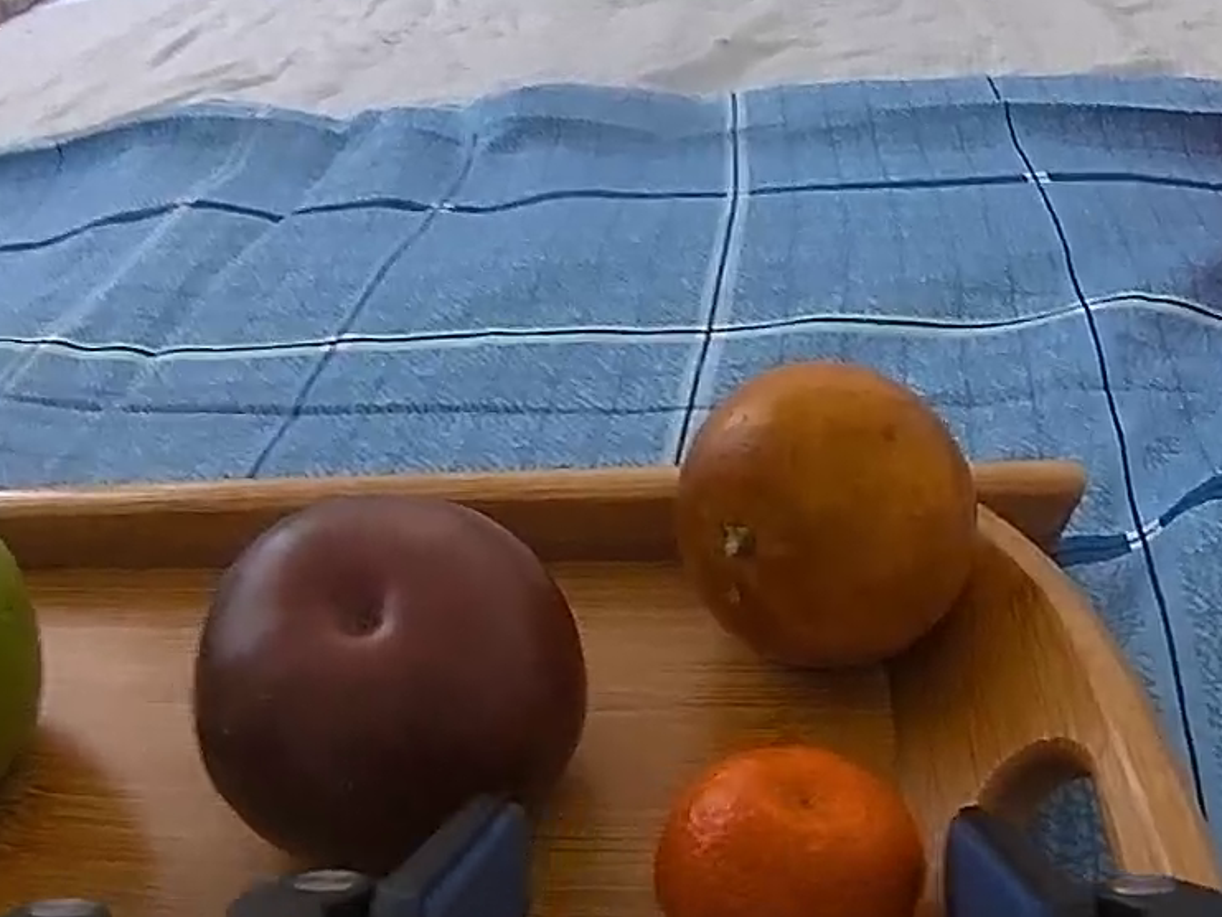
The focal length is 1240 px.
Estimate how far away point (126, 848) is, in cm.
19.2
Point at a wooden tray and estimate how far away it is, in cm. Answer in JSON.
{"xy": [154, 840], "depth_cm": 19.4}
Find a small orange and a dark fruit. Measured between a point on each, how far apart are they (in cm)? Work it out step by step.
Small orange: pixel (785, 861), depth ≈ 15.9 cm
Dark fruit: pixel (391, 660), depth ≈ 17.1 cm
Difference across the image ≈ 6.1 cm
Depth difference = 17.1 − 15.9 = 1.2 cm
Distance = √(difference across the image² + depth difference²) = √(6.1² + 1.2²) = 6.2 cm
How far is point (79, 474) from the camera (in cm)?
30.1
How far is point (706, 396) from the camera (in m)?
0.320
